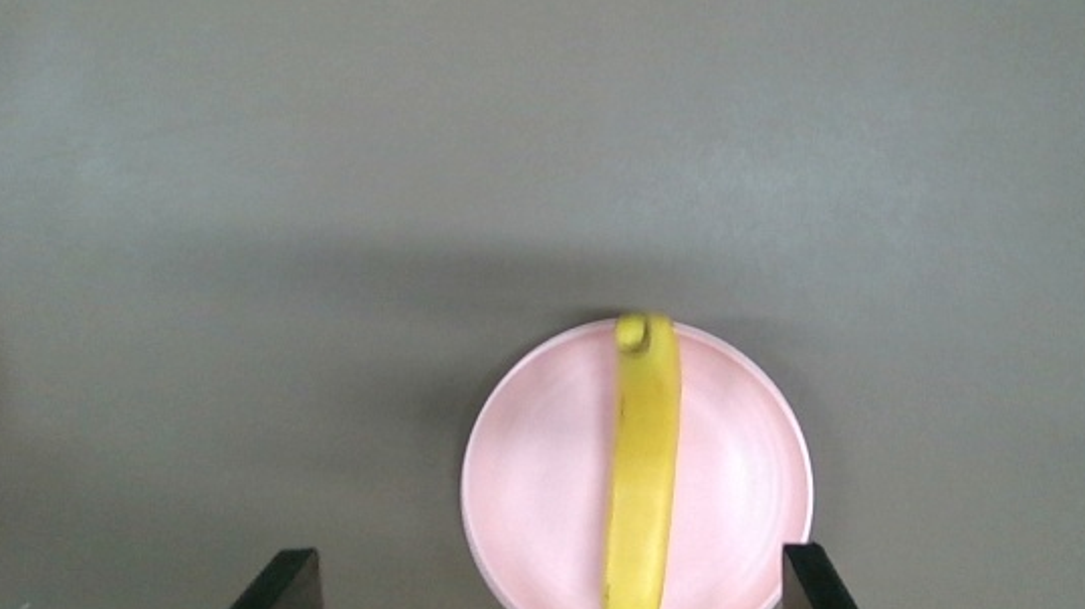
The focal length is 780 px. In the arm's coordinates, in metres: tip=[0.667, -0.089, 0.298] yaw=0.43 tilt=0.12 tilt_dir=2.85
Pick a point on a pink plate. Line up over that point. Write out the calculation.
Pink plate: pixel (533, 484)
Spot straight below the gripper: (619, 378)
Error right in the image ≈ -0.055 m
Error up in the image ≈ -0.072 m
Image right, in the arm's axes = (cos(yaw), sin(yaw)) = (cos(0.43), sin(0.43)) = (0.909, 0.417)
Image up, in the arm's axes = (-sin(yaw), cos(yaw)) = (-0.417, 0.909)
Move = error right × image right + error up × image up = -0.055 × (0.909, 0.417) + (-0.072) × (-0.417, 0.909) = (-0.020, -0.088) m
Target = tip + move = (0.667, -0.089) + (-0.020, -0.088) = (0.647, -0.177) m
Length of the move = √((-0.020)² + (-0.088)²) = 0.090 m
Lined up before the move (within 0.02 m)? 0.090 ≥ 0.02, so no
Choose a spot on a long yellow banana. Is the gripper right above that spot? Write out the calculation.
Long yellow banana: pixel (646, 444)
Spot straight below the gripper: (619, 378)
Error right in the image ≈ 0.012 m
Error up in the image ≈ -0.036 m
Image right, in the arm's axes = (cos(yaw), sin(yaw)) = (cos(0.43), sin(0.43)) = (0.909, 0.417)
Image up, in the arm's axes = (-sin(yaw), cos(yaw)) = (-0.417, 0.909)
Move = error right × image right + error up × image up = 0.012 × (0.909, 0.417) + (-0.036) × (-0.417, 0.909) = (0.026, -0.028) m
Target = tip + move = (0.667, -0.089) + (0.026, -0.028) = (0.693, -0.117) m
Length of the move = √(0.026² + (-0.028)²) = 0.038 m
Lined up (within 0.02 m)? 0.038 ≥ 0.02, so no
